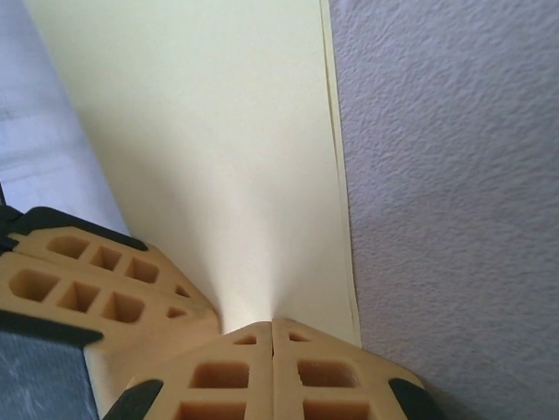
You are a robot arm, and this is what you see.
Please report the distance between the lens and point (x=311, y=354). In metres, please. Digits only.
0.073

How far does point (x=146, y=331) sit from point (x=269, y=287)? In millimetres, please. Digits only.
37

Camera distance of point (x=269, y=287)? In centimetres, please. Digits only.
8.8

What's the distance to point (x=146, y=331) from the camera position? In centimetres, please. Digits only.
9.6

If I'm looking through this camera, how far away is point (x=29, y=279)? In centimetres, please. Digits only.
9.7

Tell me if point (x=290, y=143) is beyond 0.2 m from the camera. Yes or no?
no

